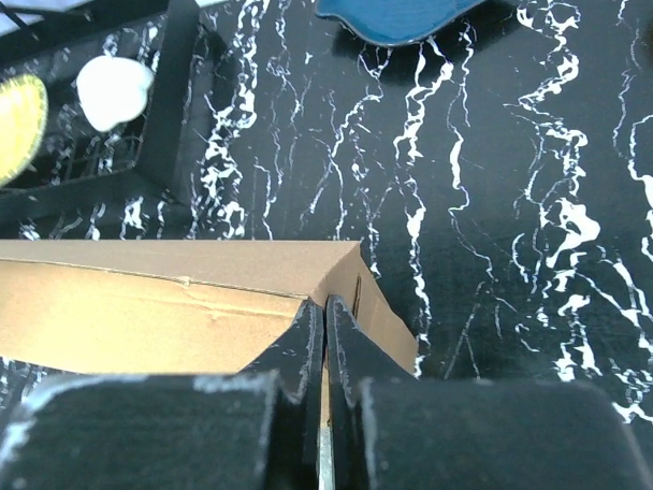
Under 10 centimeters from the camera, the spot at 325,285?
no
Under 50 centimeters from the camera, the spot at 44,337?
yes
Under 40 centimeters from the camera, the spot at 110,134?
no
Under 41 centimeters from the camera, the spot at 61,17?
no
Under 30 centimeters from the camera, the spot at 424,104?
no
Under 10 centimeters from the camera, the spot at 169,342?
no
